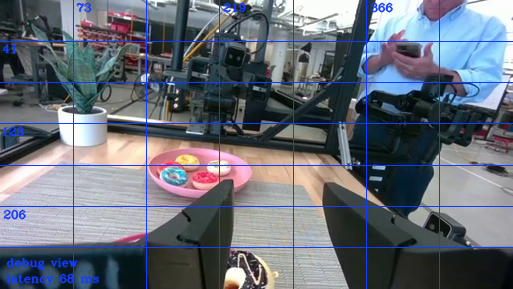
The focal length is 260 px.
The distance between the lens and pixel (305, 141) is 848 mm.
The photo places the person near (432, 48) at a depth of 834 mm.
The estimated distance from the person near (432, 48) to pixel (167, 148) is 878 mm.
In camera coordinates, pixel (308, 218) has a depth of 473 mm.
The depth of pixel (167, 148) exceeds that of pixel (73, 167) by 154 mm.
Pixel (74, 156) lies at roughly 541 mm from the camera.
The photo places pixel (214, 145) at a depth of 730 mm.
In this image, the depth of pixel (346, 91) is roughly 754 mm.
